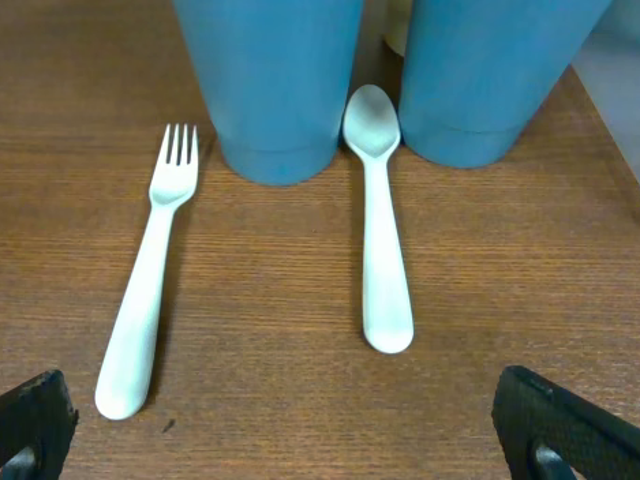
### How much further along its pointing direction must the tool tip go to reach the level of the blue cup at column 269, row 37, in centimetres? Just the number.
11.4

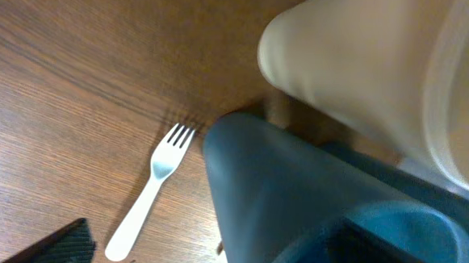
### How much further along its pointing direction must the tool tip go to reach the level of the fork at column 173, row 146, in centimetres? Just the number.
14.0

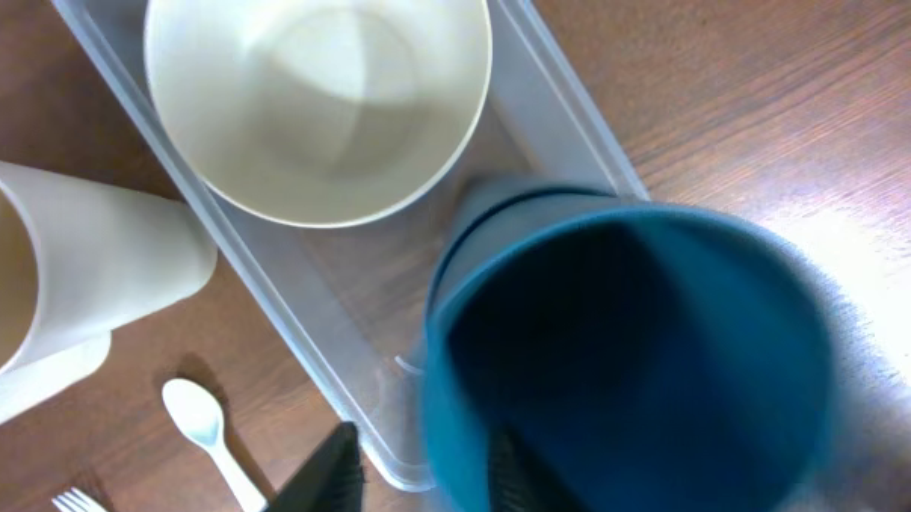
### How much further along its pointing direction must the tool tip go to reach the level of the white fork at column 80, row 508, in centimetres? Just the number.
17.1

